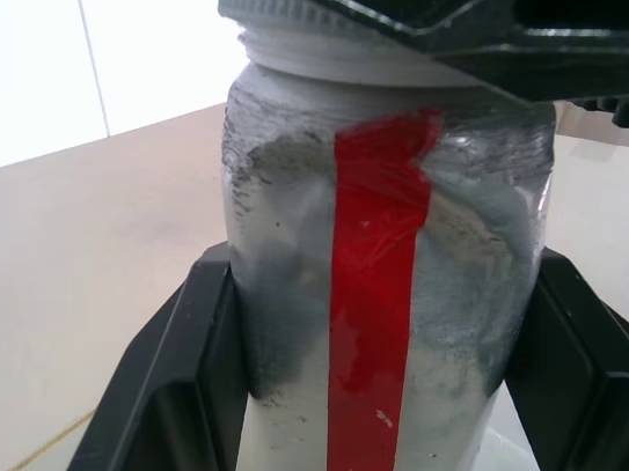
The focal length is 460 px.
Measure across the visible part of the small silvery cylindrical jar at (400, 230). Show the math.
Real span ≈ 4.6 cm
Edge pixels: (228, 233), (542, 229)
Span in pixels = √((542 − 228)² + (233 − 229)²) = 314 px
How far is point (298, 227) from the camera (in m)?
0.06
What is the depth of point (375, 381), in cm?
6.9
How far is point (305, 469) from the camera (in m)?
0.08
